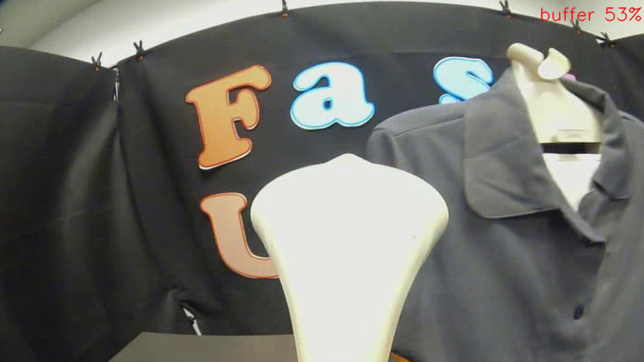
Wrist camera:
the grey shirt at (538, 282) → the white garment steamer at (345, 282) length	247 millimeters
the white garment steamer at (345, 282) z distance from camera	118 millimeters
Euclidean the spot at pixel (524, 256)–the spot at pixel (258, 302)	1008 millimeters
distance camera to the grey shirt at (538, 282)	235 millimeters
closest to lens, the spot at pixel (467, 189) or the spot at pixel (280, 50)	the spot at pixel (467, 189)
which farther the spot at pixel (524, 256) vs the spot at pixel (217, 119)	the spot at pixel (217, 119)
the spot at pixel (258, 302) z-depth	1036 millimeters
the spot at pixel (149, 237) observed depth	1046 millimeters
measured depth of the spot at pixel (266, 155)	999 millimeters
